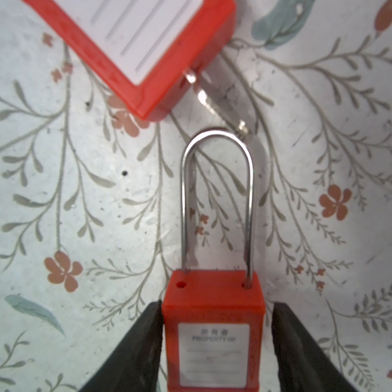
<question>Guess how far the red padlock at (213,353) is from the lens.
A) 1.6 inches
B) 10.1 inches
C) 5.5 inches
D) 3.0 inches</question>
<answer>D</answer>
